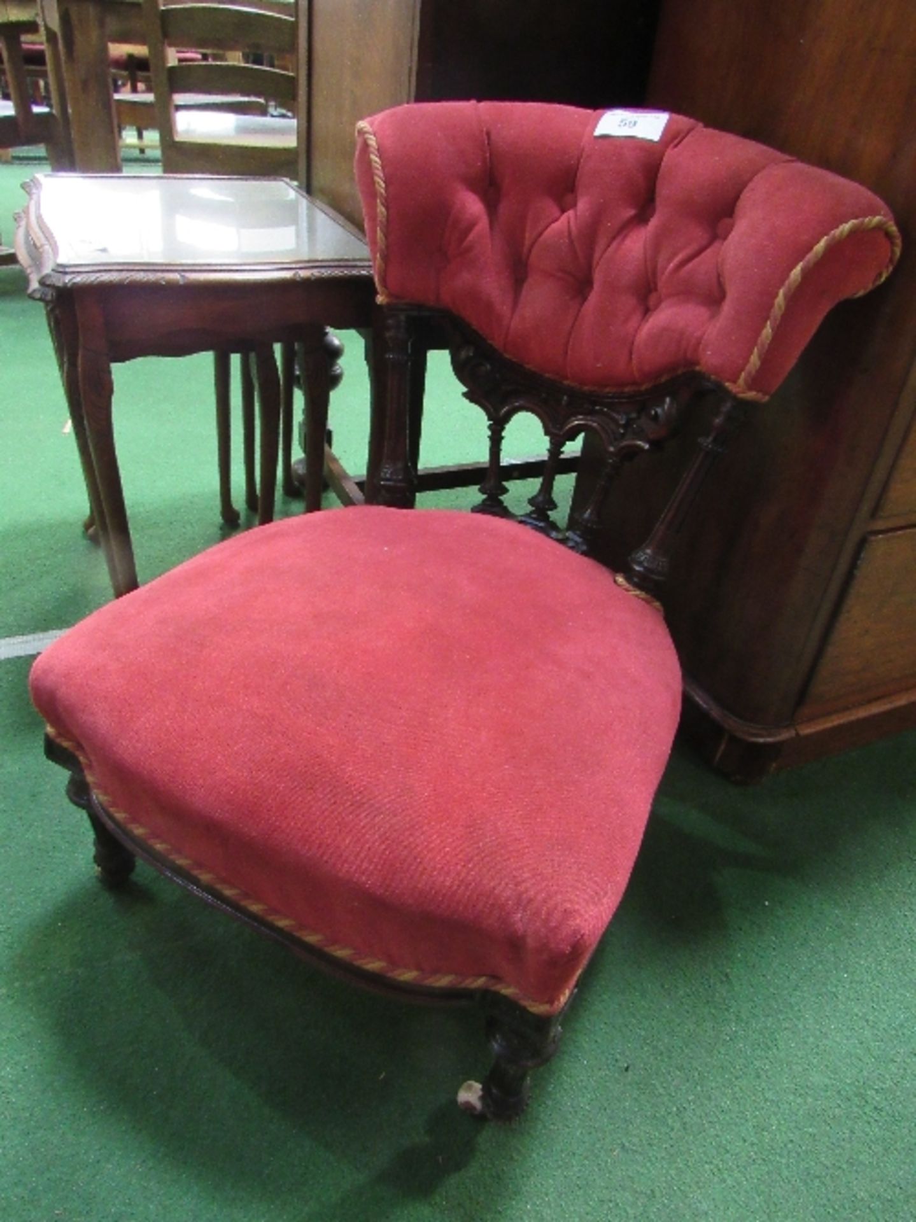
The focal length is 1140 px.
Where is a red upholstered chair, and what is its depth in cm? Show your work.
Location: (443, 631)
Opposite edges: (281, 939), (692, 125)
Apparent size = sqrt((692 - 281)^2 + (939 - 125)^2) = 912 px
Physical size: about 72.4 cm
Depth = focal length * physical size / apparent size = 1140 * 72.4 / 912 = 90.5 cm
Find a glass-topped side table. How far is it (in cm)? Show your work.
Location: (185, 302)
Opposite edges: (49, 321), (368, 276)
Apparent size = sqrt((368 - 49)^2 + (321 - 276)^2) = 322 px
Physical size: about 34.1 cm
Depth = focal length * physical size / apparent size = 1140 * 34.1 / 322 = 120.7 cm
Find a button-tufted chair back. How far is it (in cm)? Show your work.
Location: (613, 241)
Opposite edges: (363, 197), (881, 277)
Apparent size = sqrt((881 - 363)^2 + (277 - 197)^2) = 524 px
Physical size: about 48.2 cm
Depth = focal length * physical size / apparent size = 1140 * 48.2 / 524 = 104.9 cm
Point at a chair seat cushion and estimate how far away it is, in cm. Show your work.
Location: (384, 737)
Opposite edges: (42, 654), (648, 800)
Apparent size = sqrt((648 - 42)^2 + (800 - 654)^2) = 623 px
Physical size: about 46.0 cm
Depth = focal length * physical size / apparent size = 1140 * 46.0 / 623 = 84.2 cm
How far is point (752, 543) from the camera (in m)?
1.26
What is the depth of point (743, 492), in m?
1.25
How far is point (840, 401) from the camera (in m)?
1.12
